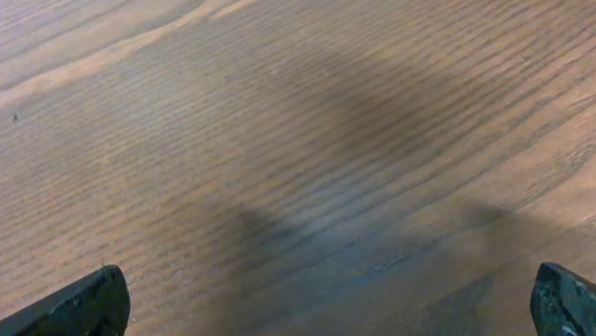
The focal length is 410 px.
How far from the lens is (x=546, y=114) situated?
0.16 meters

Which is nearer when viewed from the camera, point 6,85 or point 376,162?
point 376,162

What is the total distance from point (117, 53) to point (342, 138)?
0.14 metres

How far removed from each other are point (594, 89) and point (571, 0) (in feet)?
0.17

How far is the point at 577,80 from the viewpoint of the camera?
160 mm

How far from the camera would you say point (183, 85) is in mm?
209

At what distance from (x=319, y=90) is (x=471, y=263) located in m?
0.10

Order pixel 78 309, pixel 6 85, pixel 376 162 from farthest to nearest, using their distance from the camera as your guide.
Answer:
pixel 6 85, pixel 376 162, pixel 78 309

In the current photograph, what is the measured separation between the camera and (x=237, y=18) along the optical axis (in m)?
0.23

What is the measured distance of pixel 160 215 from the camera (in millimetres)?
176

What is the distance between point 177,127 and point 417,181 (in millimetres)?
114

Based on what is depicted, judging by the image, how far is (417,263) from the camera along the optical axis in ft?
0.47

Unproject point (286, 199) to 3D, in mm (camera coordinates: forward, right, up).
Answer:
(166, -5, -13)

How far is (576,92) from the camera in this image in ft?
0.52

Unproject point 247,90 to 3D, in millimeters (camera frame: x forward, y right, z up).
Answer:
(198, -24, 37)

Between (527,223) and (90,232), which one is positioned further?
(90,232)

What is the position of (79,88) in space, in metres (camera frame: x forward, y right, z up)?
(0.226, -0.118, 0.043)

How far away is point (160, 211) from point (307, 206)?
6.4cm

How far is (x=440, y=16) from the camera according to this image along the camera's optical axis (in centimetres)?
19.3

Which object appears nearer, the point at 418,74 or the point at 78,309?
the point at 78,309

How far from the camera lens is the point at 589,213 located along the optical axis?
136 mm

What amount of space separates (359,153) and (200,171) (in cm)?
7.0

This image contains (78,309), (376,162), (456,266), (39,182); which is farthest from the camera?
(39,182)
